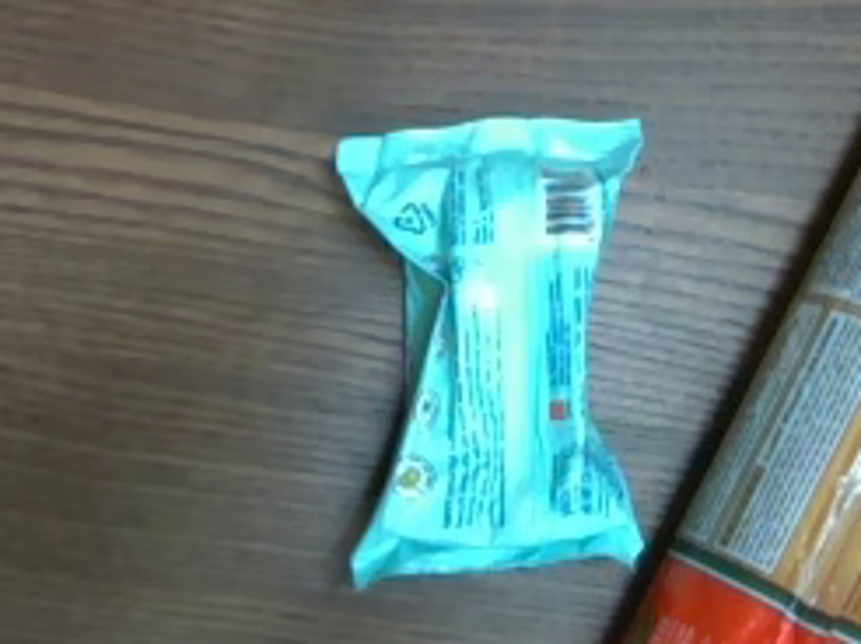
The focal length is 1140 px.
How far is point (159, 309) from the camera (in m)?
0.324
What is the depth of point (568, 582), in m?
0.339
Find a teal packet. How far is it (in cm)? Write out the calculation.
Position in the image: (491, 194)
Edge pixels: (487, 120), (502, 568)
Size in pixels = sqrt((502 - 487)**2 + (568 - 120)**2) = 448 px
Physical size ~ 12.4 cm
Depth = focal length * physical size / size in pixels = 1140 * 12.4 / 448 = 31.6 cm
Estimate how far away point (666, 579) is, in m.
0.319
